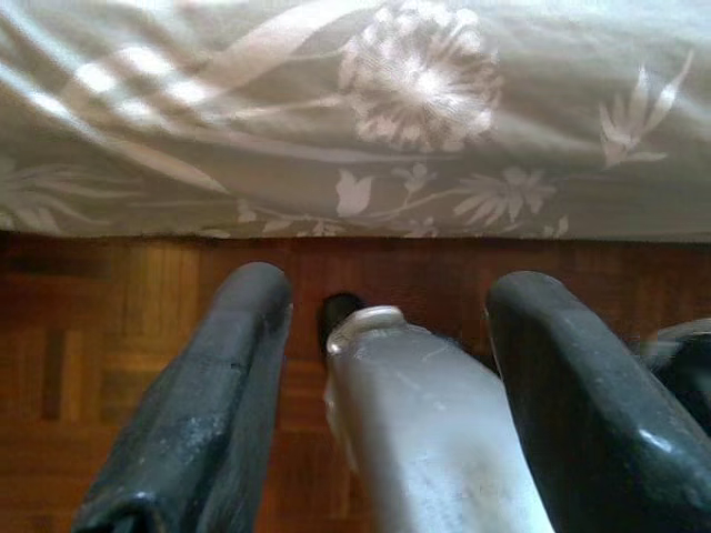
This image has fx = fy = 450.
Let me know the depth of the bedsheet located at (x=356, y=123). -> about 25.0 centimeters
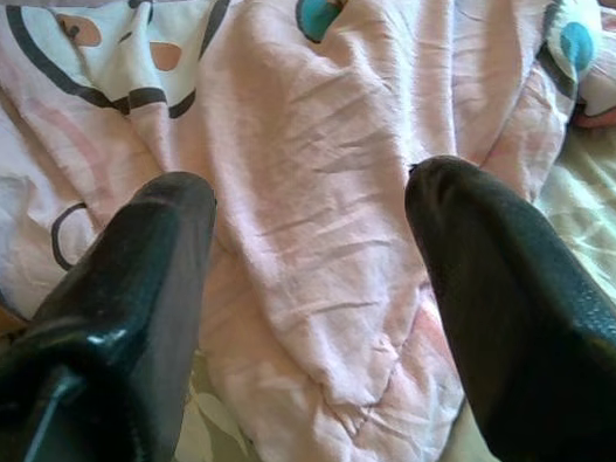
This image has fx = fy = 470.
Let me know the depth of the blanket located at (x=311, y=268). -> about 23.7 centimeters
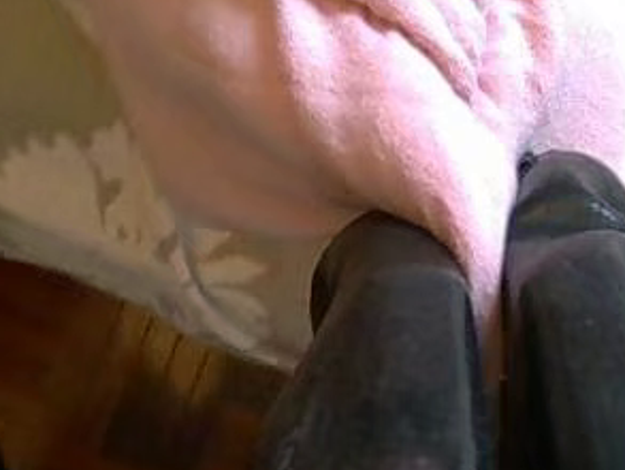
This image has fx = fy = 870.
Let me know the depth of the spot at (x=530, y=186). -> about 8.0 centimeters
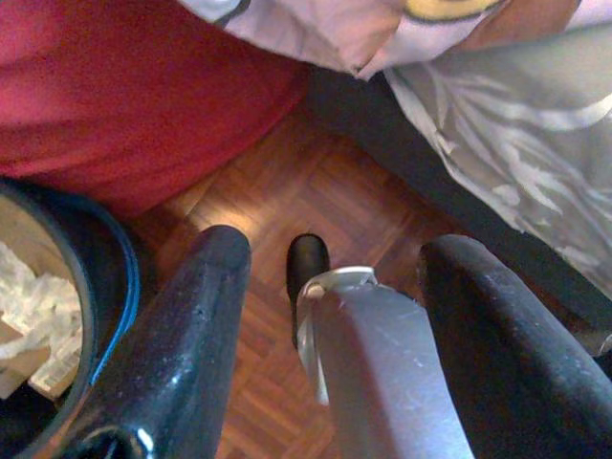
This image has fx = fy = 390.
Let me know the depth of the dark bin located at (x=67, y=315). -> about 47.6 centimeters
